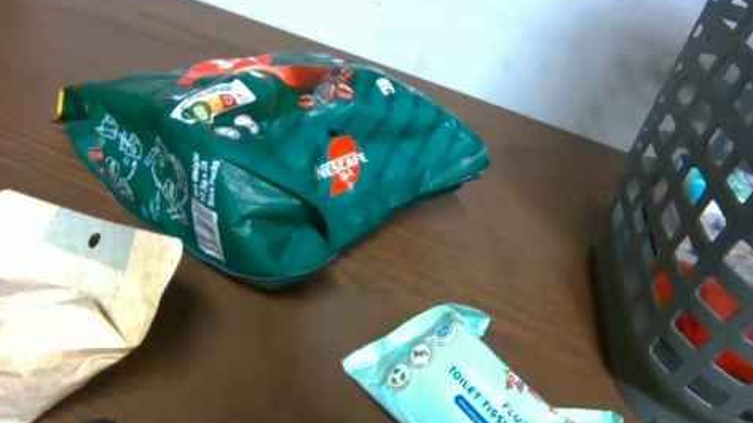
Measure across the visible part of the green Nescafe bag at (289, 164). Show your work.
Actual size: about 23.1 cm
Endpoints: (114, 195), (473, 133)
Size in the image = sqrt((473 - 114)^2 + (195 - 133)^2) = 364 px
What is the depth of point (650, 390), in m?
0.294
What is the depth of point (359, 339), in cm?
29.6
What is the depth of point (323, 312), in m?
0.304
